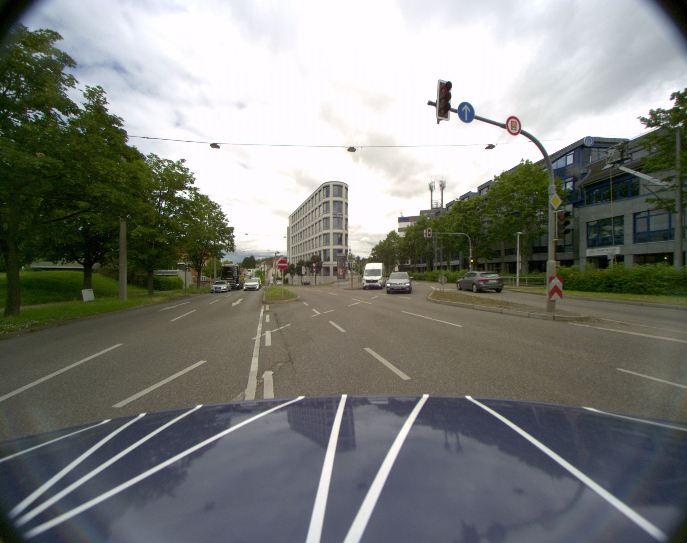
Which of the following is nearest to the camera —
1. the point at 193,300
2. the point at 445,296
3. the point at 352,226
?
the point at 445,296

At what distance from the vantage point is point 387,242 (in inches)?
3018

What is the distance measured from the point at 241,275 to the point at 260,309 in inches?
1128

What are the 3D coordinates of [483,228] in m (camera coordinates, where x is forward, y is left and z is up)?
(34.54, -19.84, 6.57)

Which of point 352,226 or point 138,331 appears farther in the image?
point 352,226

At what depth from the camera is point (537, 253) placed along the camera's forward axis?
32.9 m

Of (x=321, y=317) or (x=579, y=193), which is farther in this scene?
(x=579, y=193)

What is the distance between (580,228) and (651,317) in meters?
24.9

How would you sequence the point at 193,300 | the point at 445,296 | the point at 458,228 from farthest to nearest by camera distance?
the point at 458,228 → the point at 193,300 → the point at 445,296

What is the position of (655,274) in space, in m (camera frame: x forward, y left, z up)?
(12.65, -16.30, -0.04)

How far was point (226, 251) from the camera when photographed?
32.9 m

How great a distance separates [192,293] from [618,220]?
1709 inches

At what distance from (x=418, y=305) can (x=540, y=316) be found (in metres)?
5.16

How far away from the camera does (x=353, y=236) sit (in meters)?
53.9

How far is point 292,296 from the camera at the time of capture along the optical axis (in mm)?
15587

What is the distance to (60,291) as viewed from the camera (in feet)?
61.2

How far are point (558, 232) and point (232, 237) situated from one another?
43.0m

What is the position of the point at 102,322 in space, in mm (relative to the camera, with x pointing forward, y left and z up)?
(9551, 9594, -1914)

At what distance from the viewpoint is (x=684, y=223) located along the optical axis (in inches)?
736

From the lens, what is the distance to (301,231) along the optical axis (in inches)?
2745

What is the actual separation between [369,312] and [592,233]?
3019cm

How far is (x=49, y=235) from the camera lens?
8.63m

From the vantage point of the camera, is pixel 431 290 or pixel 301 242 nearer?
pixel 431 290
